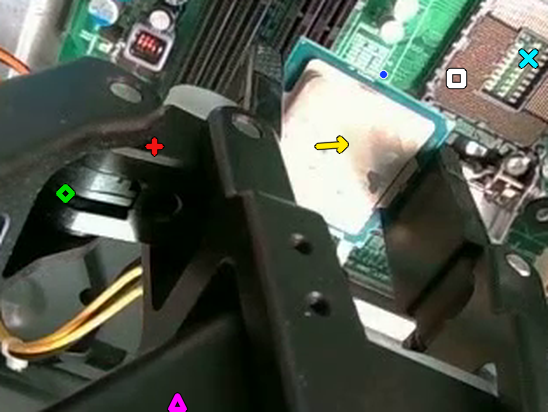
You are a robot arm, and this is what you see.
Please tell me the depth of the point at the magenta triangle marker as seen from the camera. 69mm
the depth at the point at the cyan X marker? 187mm
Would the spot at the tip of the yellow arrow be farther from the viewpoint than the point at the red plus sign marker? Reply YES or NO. YES
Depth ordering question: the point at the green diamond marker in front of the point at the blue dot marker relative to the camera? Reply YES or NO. YES
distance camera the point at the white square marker 192mm
